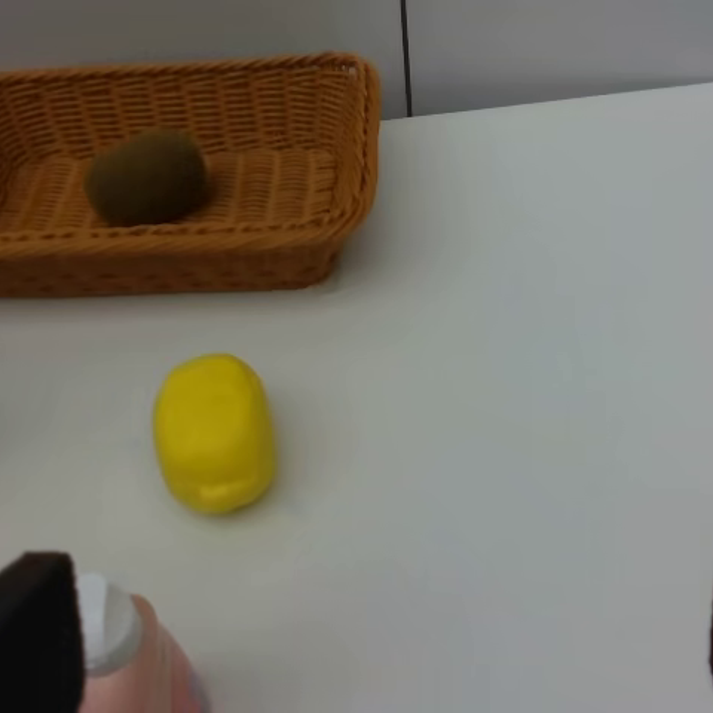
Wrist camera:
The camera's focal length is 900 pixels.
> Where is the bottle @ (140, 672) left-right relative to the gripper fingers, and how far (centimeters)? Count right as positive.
-7.5
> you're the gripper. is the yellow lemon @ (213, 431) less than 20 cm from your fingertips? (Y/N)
N.
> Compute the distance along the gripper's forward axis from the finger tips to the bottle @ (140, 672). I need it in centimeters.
14.4
